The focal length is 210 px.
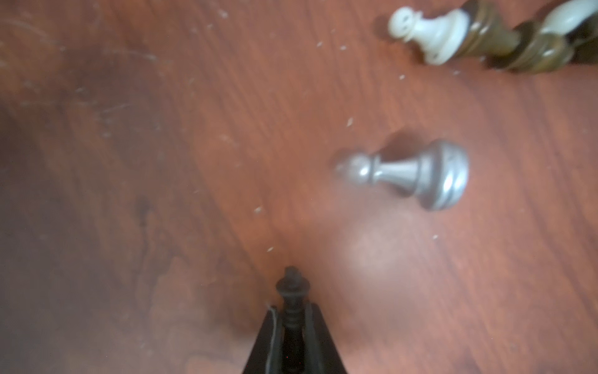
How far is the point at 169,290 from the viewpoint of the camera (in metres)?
0.107

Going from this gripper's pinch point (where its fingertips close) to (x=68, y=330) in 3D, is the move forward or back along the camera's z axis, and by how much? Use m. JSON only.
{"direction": "forward", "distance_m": 0.018}

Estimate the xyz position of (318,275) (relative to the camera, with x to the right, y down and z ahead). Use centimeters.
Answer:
(1.1, 4.0, 10.2)

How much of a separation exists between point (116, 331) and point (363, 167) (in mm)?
151

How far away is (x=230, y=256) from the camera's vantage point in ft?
0.339

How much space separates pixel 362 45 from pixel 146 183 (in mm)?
115

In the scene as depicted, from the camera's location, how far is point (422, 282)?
0.100 metres

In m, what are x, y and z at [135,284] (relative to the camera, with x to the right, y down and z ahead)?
(-0.083, 0.046, 0.108)

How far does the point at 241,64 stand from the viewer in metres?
0.092

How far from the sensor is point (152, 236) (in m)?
0.104

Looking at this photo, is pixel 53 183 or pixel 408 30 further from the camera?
pixel 53 183

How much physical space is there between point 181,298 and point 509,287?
6.32 inches

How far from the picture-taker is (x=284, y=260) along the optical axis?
0.335ft

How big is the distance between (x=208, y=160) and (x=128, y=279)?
73mm

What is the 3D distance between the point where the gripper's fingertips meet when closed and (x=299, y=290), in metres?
0.009

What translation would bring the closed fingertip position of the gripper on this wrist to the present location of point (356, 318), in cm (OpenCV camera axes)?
(3.0, 1.0, 0.9)

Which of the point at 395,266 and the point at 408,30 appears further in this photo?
the point at 395,266

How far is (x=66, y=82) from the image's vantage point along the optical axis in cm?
9.8

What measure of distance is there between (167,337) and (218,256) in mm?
52

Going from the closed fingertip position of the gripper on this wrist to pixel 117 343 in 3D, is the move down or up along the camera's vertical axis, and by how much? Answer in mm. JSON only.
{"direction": "down", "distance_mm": 28}

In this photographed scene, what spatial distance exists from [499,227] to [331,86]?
97mm

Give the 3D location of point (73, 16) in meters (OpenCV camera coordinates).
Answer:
(-0.100, -0.073, 0.094)

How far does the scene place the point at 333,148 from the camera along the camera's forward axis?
0.308 ft

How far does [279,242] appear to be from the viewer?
10.1cm
